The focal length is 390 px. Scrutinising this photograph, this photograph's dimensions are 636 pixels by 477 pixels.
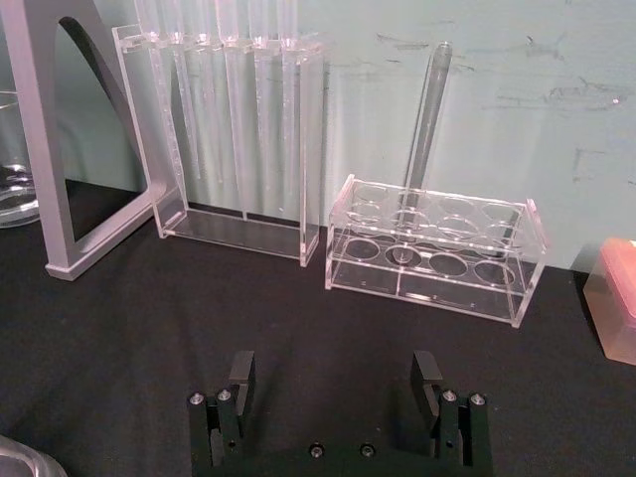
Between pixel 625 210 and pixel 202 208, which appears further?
pixel 202 208

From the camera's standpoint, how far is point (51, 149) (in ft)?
0.965

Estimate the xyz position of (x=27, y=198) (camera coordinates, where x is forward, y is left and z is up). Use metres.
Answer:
(0.406, 0.302, 0.042)

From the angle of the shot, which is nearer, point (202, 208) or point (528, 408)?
point (528, 408)

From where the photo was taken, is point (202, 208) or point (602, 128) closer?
point (602, 128)

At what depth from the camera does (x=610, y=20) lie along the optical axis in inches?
10.13

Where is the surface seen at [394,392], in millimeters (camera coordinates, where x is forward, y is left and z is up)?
(250, -50, -99)

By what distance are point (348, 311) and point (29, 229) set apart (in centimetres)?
33.8

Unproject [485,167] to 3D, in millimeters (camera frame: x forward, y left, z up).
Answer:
(333, -145, 61)

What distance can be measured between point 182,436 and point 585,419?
24.3cm

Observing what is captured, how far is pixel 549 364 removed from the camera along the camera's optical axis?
0.270m

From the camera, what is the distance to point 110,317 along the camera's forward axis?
29.8 centimetres

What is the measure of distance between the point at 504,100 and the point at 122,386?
341 mm

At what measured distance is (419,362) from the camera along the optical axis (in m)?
0.154

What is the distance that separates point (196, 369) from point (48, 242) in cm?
17.6

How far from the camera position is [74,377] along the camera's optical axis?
0.253 meters

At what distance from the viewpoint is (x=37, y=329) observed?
0.287 meters

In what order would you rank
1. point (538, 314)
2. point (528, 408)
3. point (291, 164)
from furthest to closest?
point (291, 164) > point (538, 314) > point (528, 408)

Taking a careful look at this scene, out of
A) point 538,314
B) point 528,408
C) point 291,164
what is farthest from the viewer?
point 291,164

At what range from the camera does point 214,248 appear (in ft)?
1.229

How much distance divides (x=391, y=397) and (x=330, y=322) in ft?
0.239

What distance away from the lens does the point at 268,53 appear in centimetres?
28.5

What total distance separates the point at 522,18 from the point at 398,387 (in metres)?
0.266
